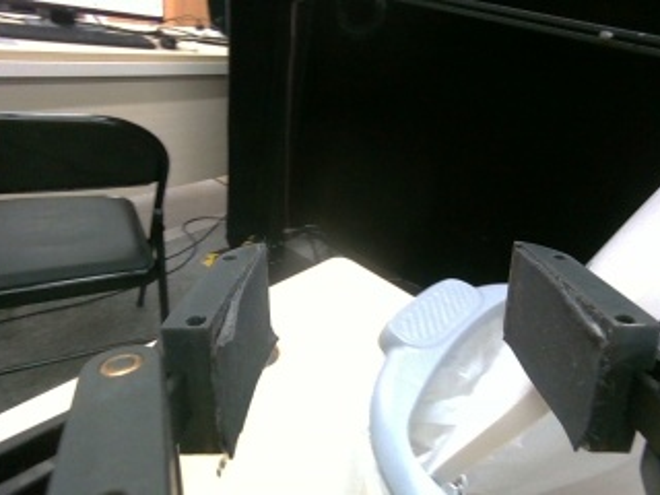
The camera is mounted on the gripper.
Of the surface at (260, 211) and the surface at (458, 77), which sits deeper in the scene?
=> the surface at (260, 211)
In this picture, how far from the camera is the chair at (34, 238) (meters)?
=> 1.0 meters
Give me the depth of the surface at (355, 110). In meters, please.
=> 1.5 meters
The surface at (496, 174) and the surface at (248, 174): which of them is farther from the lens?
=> the surface at (248, 174)
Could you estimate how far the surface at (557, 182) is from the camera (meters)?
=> 1.1 meters
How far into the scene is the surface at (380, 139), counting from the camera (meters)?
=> 1.4 meters
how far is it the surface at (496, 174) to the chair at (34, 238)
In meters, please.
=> 1.2 meters
